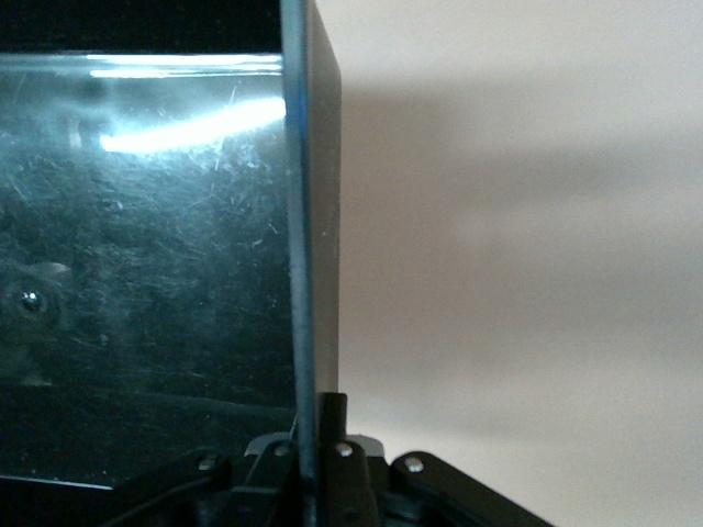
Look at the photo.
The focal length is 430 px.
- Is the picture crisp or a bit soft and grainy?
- A bit soft and grainy
- Is it the point at x=409, y=381 or the point near x=302, y=220 that's closer to the camera?
- the point near x=302, y=220
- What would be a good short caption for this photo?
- Scratched, glossy dark panel beside a pale, shadowed surface
- Work out how far the point at x=165, y=159 is from the camera's viewpoint. Use inches.
- around 7.3 in
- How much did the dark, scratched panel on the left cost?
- I can't tell its price from a photo.
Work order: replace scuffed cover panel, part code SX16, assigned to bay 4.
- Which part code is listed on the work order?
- SX16
